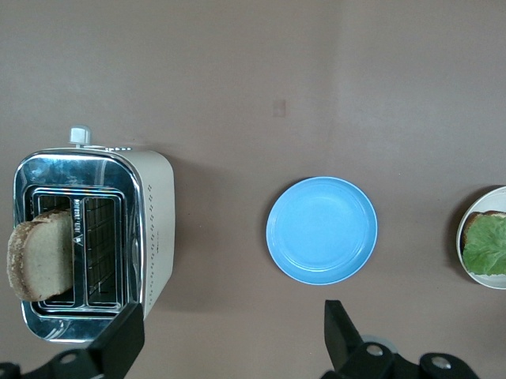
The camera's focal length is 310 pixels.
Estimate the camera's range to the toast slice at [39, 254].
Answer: 34.3 cm from the camera.
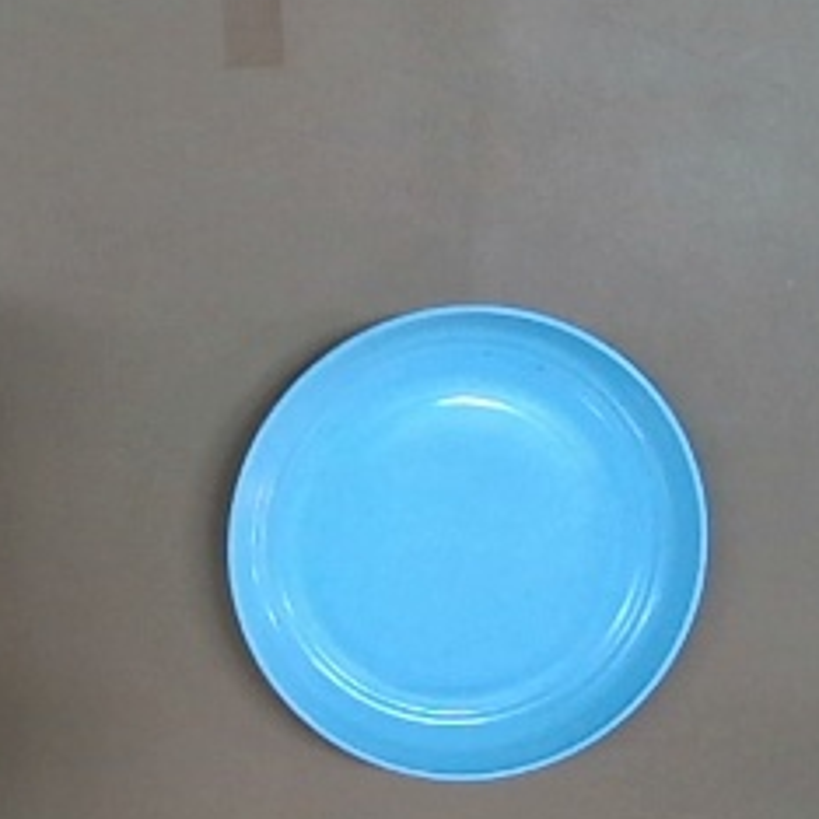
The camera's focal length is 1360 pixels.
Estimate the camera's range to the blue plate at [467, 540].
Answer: 57.3 cm from the camera.
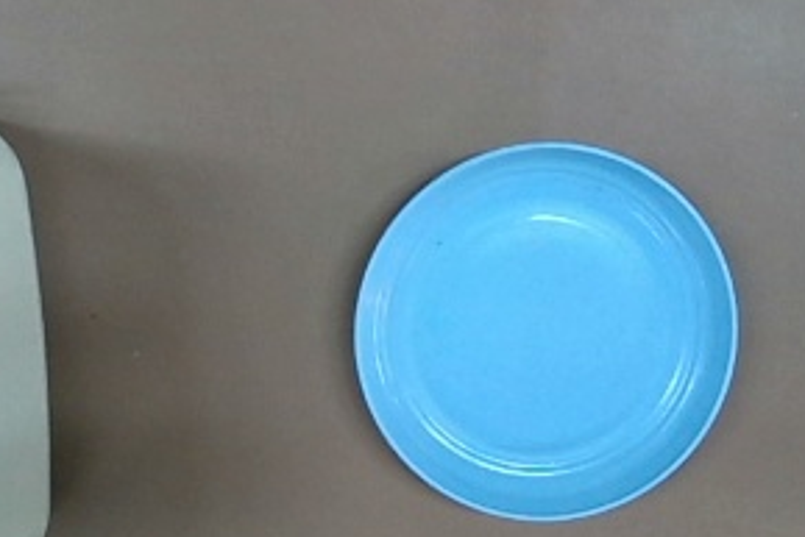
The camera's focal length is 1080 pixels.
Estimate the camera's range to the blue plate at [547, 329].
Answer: 57.2 cm from the camera.
